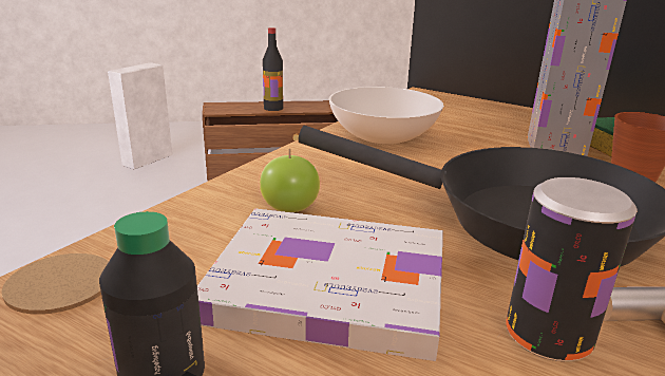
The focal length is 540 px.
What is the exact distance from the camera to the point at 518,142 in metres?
0.838

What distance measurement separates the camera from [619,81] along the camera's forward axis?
0.927 m

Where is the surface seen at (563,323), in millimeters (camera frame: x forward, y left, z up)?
(374, -161, -95)

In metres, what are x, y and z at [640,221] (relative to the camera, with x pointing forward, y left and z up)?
(0.578, -0.331, -0.036)

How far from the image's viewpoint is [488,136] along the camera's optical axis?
0.857 m

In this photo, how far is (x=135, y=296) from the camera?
1.034 feet

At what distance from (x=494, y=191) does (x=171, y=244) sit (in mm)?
436

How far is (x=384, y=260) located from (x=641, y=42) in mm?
694

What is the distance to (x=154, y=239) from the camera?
12.54 inches

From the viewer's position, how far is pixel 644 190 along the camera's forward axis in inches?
23.41

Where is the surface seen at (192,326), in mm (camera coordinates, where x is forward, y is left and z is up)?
(346, 89, -89)

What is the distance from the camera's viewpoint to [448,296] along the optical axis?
46.3 centimetres

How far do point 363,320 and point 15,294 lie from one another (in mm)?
284

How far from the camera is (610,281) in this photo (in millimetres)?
365

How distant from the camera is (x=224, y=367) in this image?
379 millimetres
